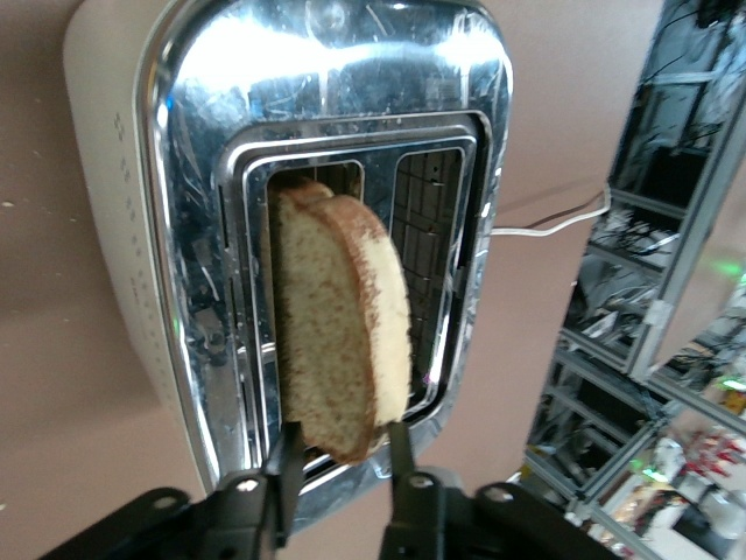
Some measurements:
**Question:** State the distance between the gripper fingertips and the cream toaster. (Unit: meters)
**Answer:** 0.125 m

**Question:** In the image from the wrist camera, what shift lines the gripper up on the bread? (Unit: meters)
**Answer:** left 0.002 m, up 0.040 m

